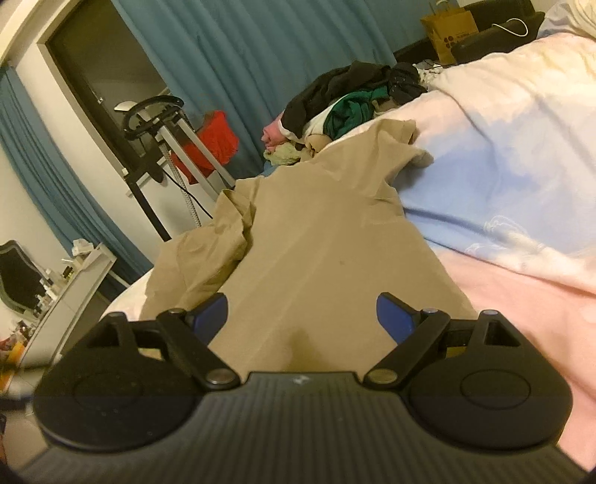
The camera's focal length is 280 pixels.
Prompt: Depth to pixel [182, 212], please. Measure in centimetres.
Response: about 158.4 cm

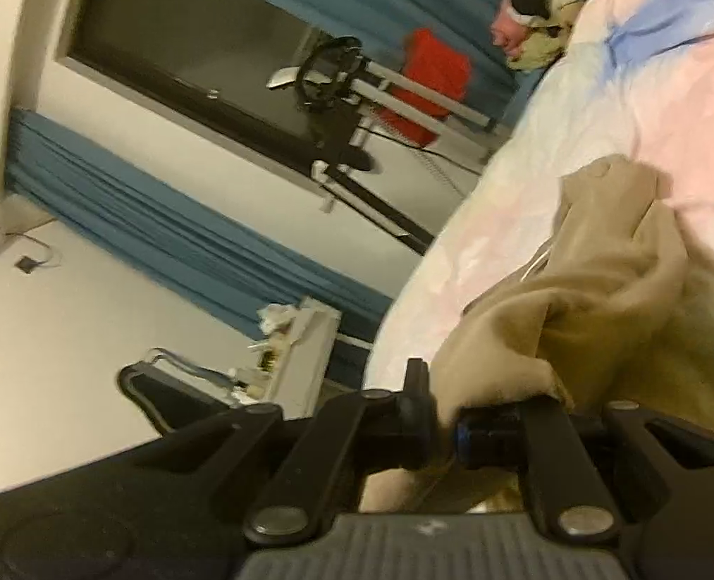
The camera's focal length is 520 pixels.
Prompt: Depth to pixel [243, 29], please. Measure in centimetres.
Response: about 183.2 cm

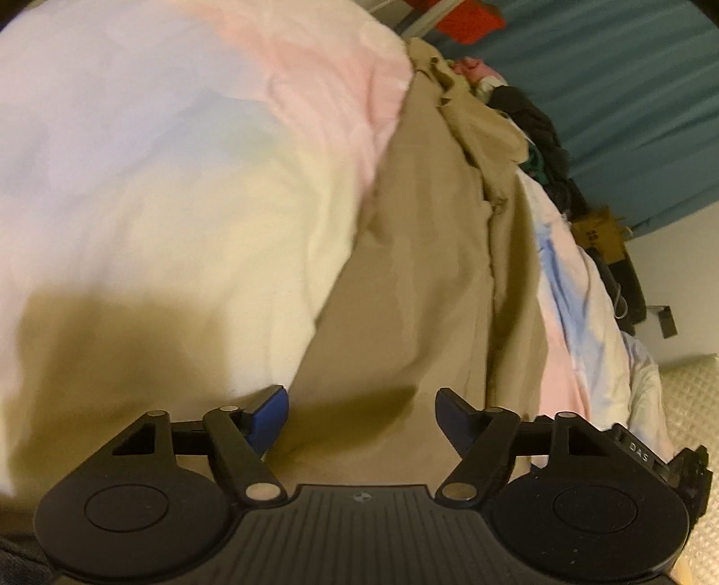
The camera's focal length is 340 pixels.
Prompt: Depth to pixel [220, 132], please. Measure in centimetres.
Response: about 16.5 cm

